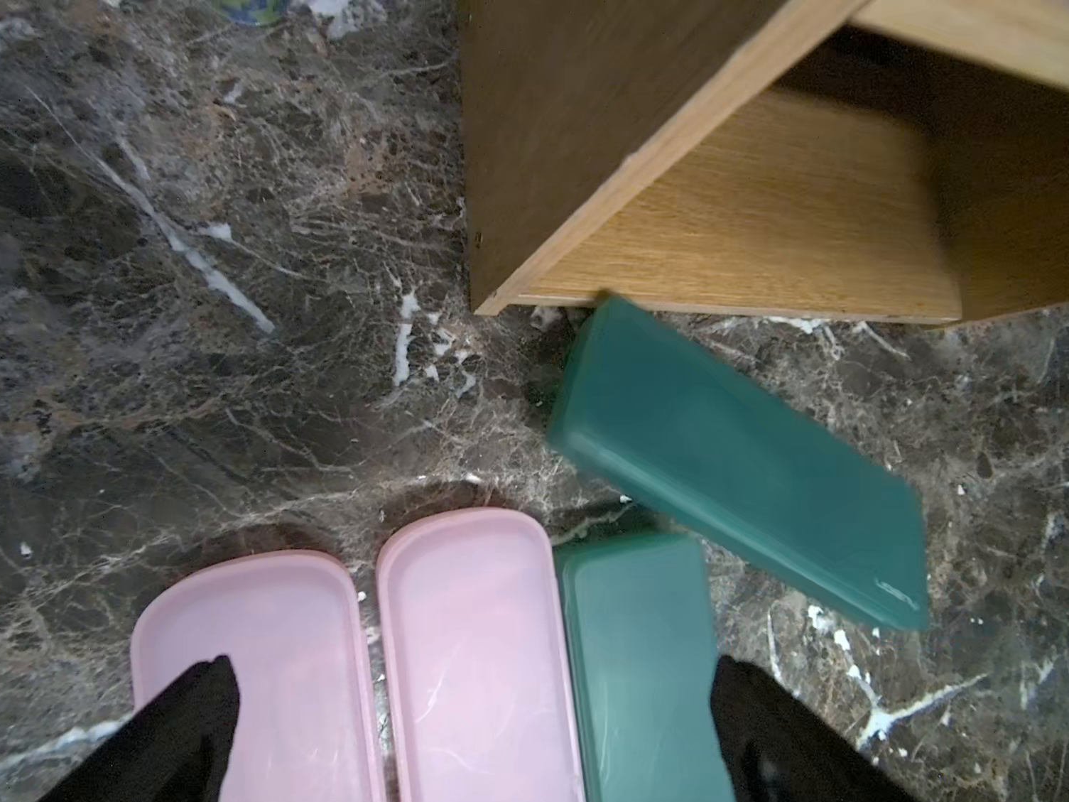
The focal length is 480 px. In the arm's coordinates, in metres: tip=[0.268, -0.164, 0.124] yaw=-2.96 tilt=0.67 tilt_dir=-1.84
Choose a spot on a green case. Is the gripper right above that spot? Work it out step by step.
Green case: pixel (663, 421)
Going straight down, the gripper lands at: (404, 583)
Error right in the picture ≈ 0.095 m
Error up in the picture ≈ 0.059 m
Picture right, in the arm's axes = (cos(yaw), sin(yaw)) = (cos(-2.96), sin(-2.96)) = (-0.984, -0.181)
Picture up, in the arm's axes = (-sin(yaw), cos(yaw)) = (0.181, -0.984)
Move = error right · picture right + error up · picture up = 0.095 · (-0.984, -0.181) + 0.059 · (0.181, -0.984) = (-0.083, -0.075) m
Target = tip + move = (0.268, -0.164) + (-0.083, -0.075) = (0.185, -0.239) m
Length of the move = √((-0.083)² + (-0.075)²) = 0.112 m
Lined up (within 0.02 m)? 0.112 ≥ 0.02, so no
